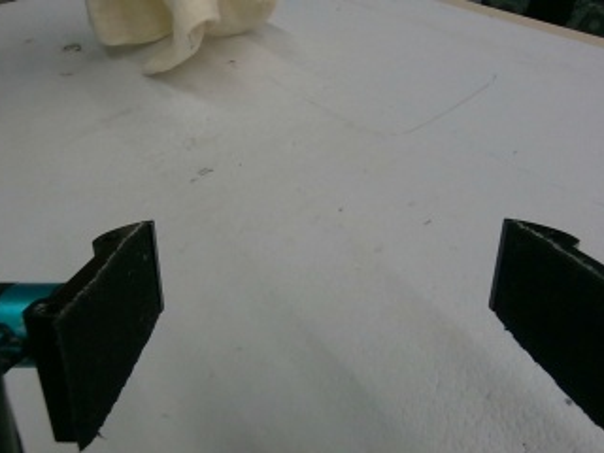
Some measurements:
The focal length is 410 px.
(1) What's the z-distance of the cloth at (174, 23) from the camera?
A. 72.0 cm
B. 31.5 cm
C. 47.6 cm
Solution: B. 31.5 cm
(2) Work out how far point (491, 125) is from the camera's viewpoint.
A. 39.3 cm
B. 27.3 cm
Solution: B. 27.3 cm
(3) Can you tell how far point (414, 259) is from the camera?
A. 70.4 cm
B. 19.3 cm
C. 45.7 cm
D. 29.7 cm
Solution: B. 19.3 cm
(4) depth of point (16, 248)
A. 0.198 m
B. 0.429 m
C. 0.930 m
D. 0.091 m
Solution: A. 0.198 m
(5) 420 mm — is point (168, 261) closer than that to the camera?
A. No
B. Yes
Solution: B. Yes
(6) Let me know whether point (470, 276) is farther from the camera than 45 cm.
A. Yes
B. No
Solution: B. No
